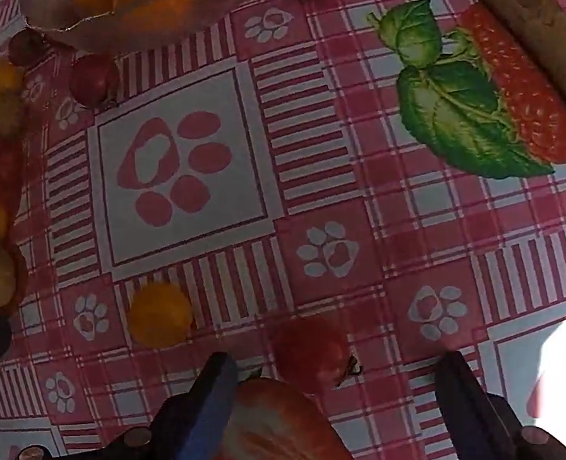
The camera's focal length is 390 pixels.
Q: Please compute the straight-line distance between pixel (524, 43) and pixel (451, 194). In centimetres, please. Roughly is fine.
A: My estimate is 7 cm.
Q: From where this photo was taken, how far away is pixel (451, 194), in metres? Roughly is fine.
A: Around 0.12 m.
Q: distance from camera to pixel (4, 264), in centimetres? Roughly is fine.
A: Maybe 14 cm.
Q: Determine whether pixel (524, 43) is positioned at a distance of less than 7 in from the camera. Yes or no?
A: Yes
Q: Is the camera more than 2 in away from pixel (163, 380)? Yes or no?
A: Yes
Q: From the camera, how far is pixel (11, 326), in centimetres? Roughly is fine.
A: Around 15 cm.
